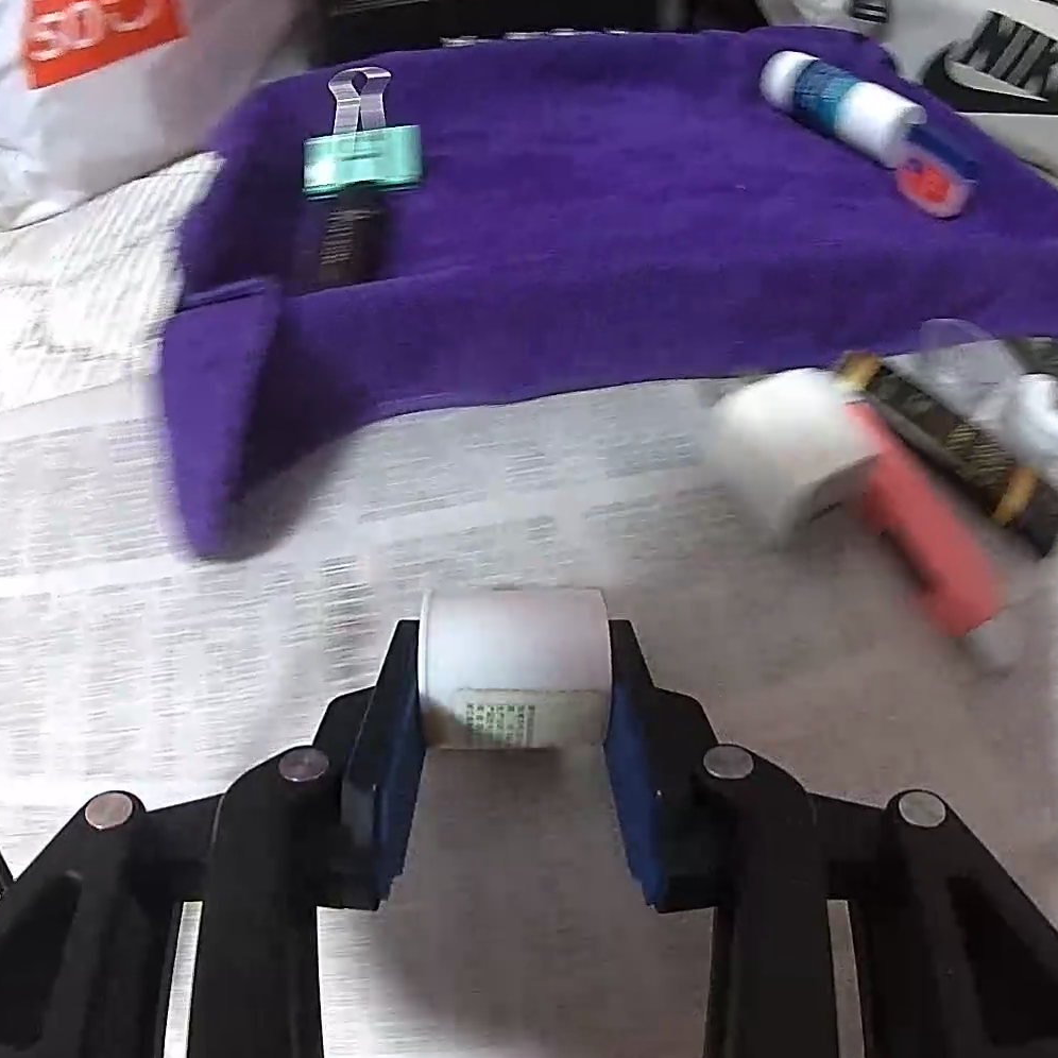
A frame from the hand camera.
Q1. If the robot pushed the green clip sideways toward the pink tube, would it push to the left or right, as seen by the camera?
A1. Right.

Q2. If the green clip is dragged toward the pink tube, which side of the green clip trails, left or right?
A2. Left.

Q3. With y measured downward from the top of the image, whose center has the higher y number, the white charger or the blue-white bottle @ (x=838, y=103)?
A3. The white charger.

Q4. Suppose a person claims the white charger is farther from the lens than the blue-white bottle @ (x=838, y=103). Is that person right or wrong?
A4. Wrong.

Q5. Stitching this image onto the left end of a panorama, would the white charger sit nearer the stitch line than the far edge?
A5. Yes.

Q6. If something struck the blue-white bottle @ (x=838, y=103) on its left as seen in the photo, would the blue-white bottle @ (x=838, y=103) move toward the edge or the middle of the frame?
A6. The edge.

